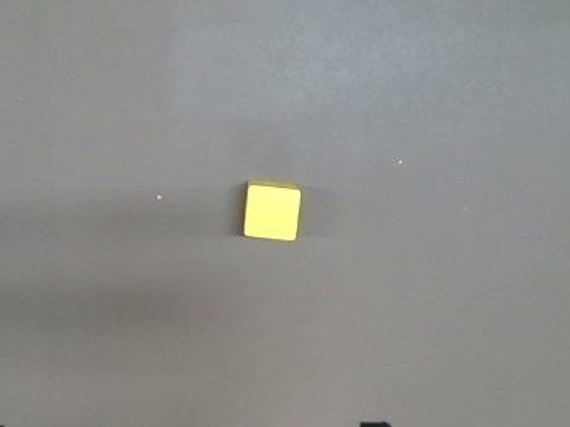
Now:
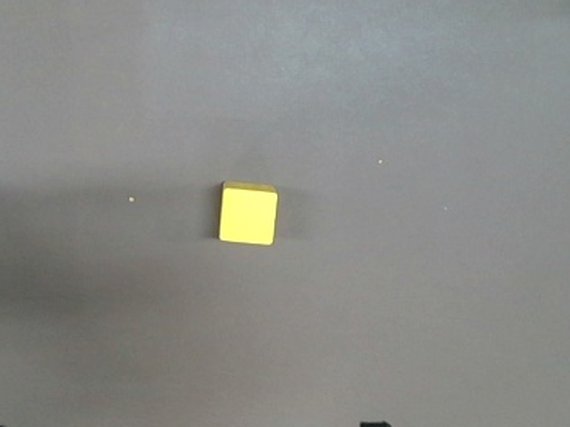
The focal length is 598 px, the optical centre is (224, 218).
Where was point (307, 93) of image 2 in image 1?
[329, 95]
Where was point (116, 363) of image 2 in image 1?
[140, 357]
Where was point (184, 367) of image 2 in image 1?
[206, 362]
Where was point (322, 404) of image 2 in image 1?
[342, 401]
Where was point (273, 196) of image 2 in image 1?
[296, 194]
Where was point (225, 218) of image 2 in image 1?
[250, 214]
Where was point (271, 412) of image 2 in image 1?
[292, 408]
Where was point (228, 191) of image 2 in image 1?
[253, 189]
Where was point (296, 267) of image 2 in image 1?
[317, 264]
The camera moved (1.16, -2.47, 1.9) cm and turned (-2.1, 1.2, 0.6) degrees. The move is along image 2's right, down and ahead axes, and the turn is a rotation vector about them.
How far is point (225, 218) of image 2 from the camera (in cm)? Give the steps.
Same point in image 1: (250, 214)
Lens distortion: small
With the camera's turn undone = (250, 214) rotated by (2.1, -1.2, -0.6) degrees = (237, 192)
Disparity in y = 192 - 218 = -26 px
Pixels from centre = 192 - 218 = -26 px
Depth = (focal length · move down - pixels from centre · move ahead) / disparity = (598 · (-2.47) - (-26) · 1.9) / (-26) = (-1477.06 - (-49.4)) / (-26) = -1427.66 / (-26) = 54.9 cm
